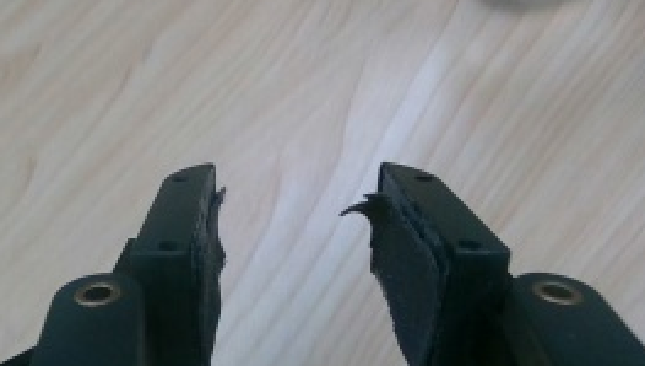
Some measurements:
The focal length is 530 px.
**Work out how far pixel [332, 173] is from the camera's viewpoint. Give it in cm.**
21.0

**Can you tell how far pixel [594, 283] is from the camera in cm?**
17.5

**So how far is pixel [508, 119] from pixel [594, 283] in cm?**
6.7

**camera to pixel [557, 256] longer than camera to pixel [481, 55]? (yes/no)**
no

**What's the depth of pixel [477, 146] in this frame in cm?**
20.6

